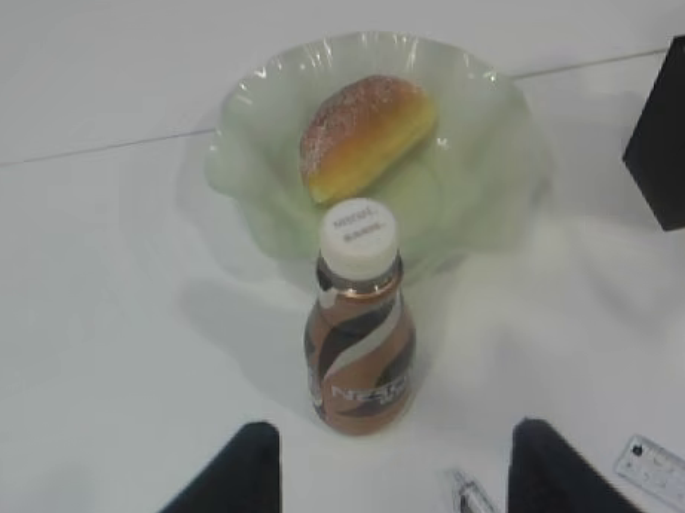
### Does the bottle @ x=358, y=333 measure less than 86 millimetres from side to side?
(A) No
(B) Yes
(B)

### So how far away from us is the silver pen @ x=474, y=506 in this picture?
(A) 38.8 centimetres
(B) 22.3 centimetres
(A)

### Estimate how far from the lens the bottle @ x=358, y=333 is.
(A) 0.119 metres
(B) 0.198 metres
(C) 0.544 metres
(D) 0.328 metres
(D)

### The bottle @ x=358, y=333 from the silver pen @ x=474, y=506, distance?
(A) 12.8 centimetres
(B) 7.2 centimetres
(A)

